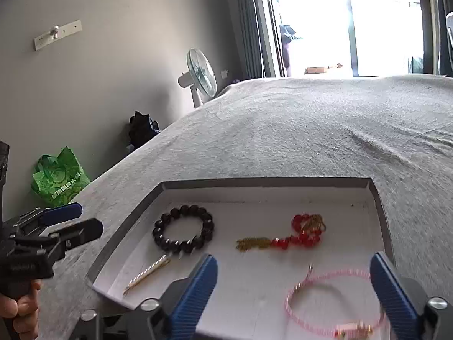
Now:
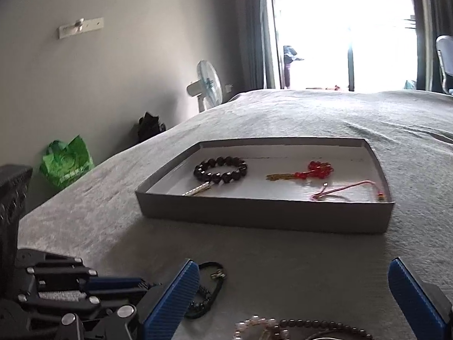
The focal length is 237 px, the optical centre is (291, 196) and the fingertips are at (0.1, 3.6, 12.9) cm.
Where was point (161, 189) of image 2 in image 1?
[117, 263]
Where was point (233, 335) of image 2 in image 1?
out of view
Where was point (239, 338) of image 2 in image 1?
out of view
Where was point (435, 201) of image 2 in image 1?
out of view
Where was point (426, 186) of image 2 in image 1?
[450, 258]
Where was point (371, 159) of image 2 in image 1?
[377, 213]
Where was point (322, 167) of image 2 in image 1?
[308, 231]
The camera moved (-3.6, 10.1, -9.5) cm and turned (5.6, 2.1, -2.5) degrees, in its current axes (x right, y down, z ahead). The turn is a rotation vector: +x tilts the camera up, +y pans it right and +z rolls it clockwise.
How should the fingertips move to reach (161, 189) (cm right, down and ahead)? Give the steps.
Same point in image 1: (117, 263)
Lens distortion: too large to triangulate
Depth ~ 30.0 cm
Right of the camera ~ -18.4 cm
Down from the camera ~ -1.1 cm
Offset = (right, down, depth) - fingertips = (-18.4, -1.1, 30.0) - (0.1, 3.6, 12.9) = (-18.5, -4.7, 17.1) cm
Is that point where the fingertips would close? no
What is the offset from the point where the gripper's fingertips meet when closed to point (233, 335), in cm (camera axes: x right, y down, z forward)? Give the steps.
Same point in image 1: out of view, so can't triangulate
Depth ~ 13.6 cm
Right of the camera ~ -3.9 cm
Down from the camera ~ 9.3 cm
Offset = (right, down, depth) - fingertips = (-3.9, 9.3, 13.6) - (0.1, 3.6, 12.9) = (-4.0, 5.7, 0.7) cm
Is that point where the fingertips would close? no
